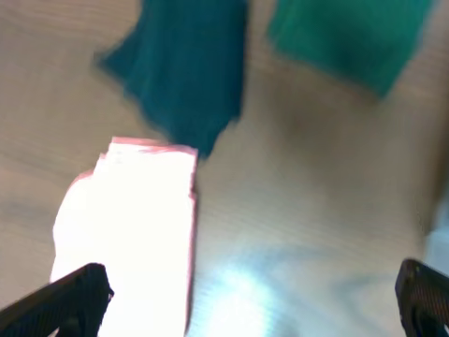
Is the pixel column number of the pink garment at [123, 226] higher than that of the image's centre column?
A) no B) yes
A) no

If the camera pans steadily, which direction, left or right, keeps the pink garment at [123, 226] in view the longest?
A) right B) left
B) left

